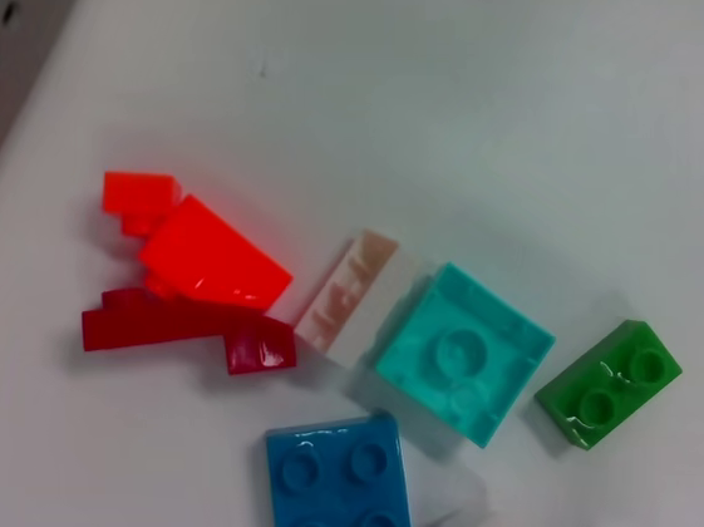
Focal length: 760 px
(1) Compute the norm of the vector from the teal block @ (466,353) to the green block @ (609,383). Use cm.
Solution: Approximately 3.6 cm.
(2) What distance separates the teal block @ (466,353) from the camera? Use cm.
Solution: The camera is 18.4 cm from the teal block @ (466,353).
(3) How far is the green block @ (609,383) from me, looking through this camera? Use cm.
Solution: Roughly 18.6 cm from the viewpoint.
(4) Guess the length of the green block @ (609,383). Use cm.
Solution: around 3.3 cm
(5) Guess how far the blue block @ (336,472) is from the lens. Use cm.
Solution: About 17.8 cm.
